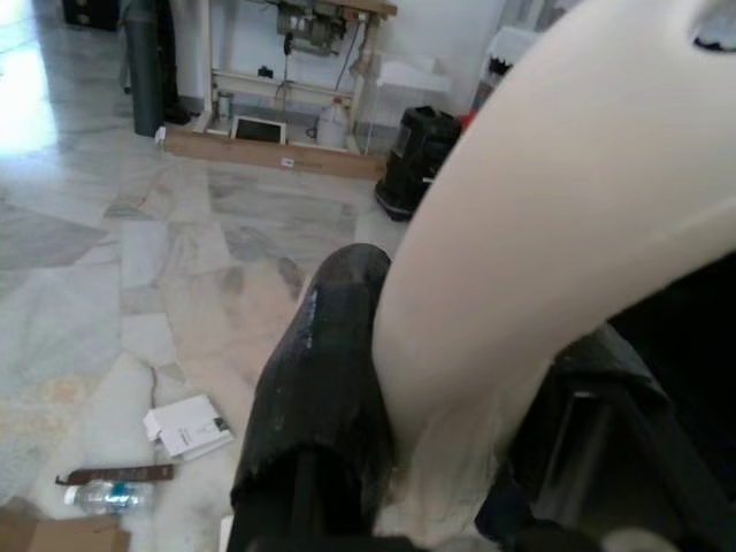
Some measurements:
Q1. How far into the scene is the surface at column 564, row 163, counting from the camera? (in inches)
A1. Roughly 2.5 in

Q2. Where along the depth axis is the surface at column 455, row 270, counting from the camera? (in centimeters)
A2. Roughly 7.9 cm

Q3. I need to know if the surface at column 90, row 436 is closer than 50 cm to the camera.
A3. No

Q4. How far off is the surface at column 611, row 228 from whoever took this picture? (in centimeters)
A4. Roughly 6.2 cm

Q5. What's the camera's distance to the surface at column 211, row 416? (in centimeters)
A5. Roughly 95.0 cm

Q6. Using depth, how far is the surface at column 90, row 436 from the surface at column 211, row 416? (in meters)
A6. Roughly 0.223 m

